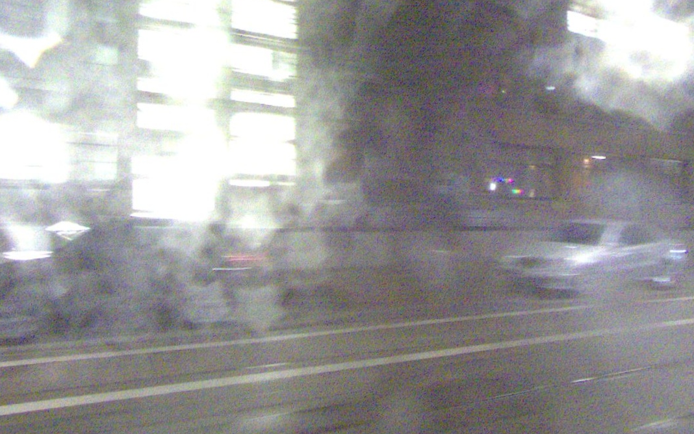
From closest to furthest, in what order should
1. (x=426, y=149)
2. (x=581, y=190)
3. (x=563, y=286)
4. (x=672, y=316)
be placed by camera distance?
(x=672, y=316) < (x=563, y=286) < (x=426, y=149) < (x=581, y=190)

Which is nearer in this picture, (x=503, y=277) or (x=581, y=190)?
(x=503, y=277)

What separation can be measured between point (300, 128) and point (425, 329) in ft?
44.1

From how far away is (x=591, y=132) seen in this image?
34.9 meters

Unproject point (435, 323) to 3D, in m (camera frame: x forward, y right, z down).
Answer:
(9.12, 1.23, 1.44)

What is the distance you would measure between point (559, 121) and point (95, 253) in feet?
97.6

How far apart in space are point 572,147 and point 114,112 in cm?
2535

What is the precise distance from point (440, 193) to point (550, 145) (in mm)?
15131

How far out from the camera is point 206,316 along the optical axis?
8474 mm

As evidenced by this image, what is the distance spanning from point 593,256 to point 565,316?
3.66 m

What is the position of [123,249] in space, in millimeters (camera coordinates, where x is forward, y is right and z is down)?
(8668, -3090, 427)

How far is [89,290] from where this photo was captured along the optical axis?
744 centimetres

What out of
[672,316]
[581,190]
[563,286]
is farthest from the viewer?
[581,190]

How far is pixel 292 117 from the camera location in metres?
20.8

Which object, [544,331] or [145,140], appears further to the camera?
[145,140]

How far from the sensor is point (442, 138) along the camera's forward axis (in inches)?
816

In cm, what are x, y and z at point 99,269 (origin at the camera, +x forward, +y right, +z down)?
(765, -302, 61)

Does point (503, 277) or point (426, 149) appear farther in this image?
point (426, 149)

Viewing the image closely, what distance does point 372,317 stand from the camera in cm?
961

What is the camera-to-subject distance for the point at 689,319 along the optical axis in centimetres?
962

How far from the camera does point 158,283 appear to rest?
8079mm

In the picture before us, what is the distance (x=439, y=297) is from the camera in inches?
426

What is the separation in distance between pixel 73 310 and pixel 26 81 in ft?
43.0
